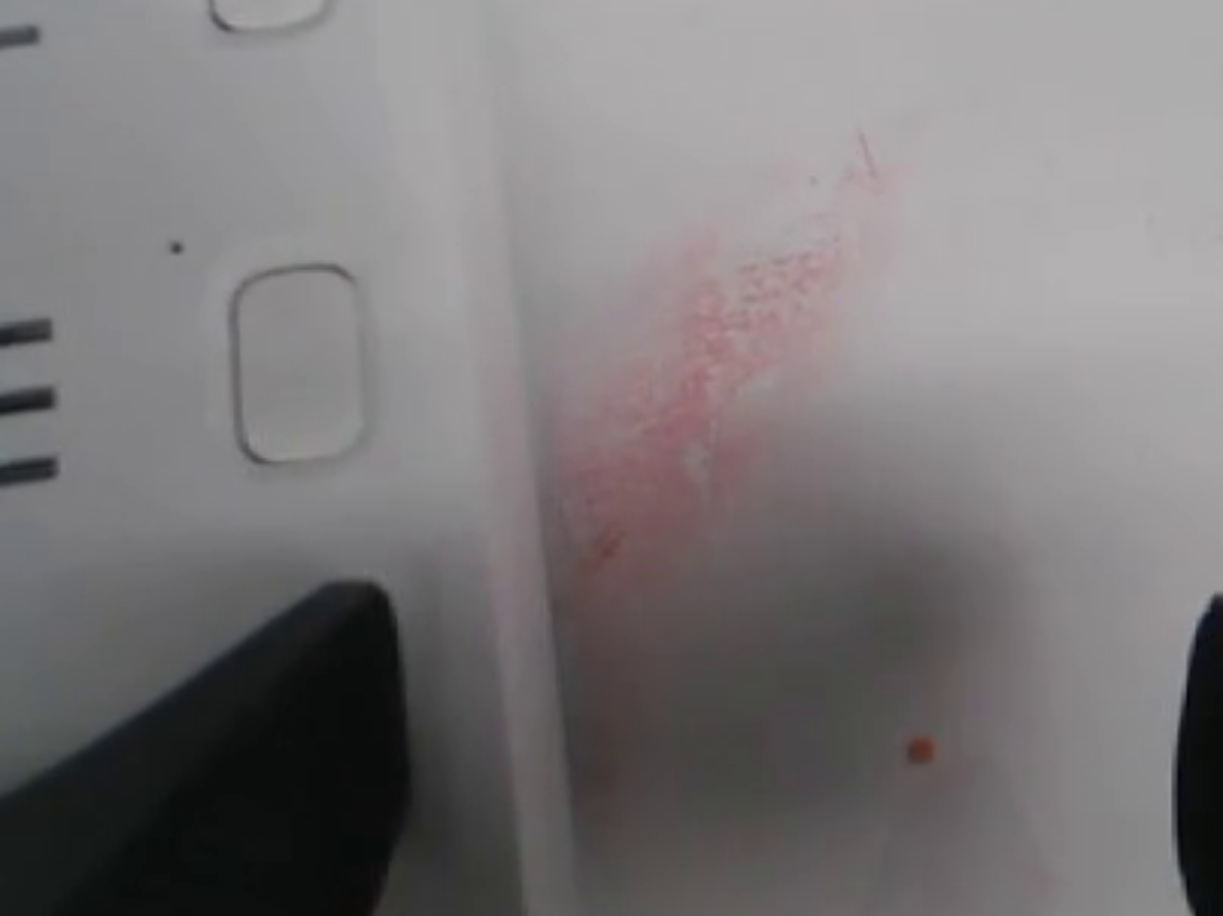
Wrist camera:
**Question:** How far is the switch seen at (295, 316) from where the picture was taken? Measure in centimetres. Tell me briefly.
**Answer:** The switch seen at (295, 316) sits 13.1 cm from the camera.

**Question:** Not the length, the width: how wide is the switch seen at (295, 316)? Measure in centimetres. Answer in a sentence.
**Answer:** The breadth of the switch seen at (295, 316) is about 1.1 cm.

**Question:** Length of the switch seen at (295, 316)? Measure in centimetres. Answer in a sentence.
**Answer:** In the real world, the longest dimension of the switch seen at (295, 316) is about 1.7 cm.

